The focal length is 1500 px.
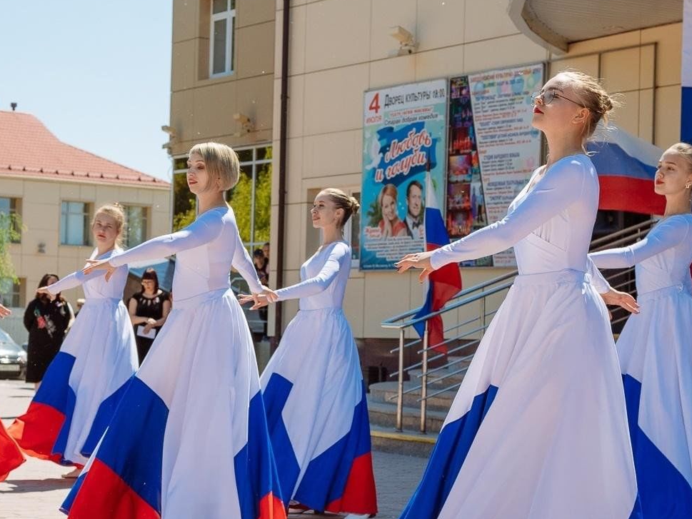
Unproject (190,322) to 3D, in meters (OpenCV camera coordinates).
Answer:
(-0.77, 0.31, 7.36)

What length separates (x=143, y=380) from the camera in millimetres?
7318

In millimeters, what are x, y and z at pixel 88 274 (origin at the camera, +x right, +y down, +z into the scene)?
(-1427, 83, 8290)

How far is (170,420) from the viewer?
7230mm

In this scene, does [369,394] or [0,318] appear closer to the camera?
[0,318]

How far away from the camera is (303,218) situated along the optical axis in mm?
25447

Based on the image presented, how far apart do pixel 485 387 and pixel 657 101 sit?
14445mm

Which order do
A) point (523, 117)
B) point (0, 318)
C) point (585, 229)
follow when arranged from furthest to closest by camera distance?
point (523, 117) → point (0, 318) → point (585, 229)

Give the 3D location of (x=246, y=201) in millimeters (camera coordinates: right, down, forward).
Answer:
(-1879, -1094, 28278)

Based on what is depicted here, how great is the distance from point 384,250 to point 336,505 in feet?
46.1

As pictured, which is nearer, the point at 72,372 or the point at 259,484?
the point at 259,484

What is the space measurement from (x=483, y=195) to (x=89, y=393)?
11181 millimetres

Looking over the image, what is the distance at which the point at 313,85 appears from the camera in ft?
82.4

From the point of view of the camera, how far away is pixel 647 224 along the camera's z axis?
1840cm

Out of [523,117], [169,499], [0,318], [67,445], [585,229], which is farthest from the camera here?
[523,117]

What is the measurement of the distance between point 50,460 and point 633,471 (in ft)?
21.4

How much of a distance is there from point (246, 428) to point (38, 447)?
4291 mm

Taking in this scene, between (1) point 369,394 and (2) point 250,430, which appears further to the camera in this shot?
(1) point 369,394

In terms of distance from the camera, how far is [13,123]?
6229 centimetres

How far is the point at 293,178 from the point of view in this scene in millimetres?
25539

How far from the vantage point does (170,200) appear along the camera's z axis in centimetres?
3029

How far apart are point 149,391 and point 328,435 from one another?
85.2 inches

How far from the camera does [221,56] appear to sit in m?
29.4
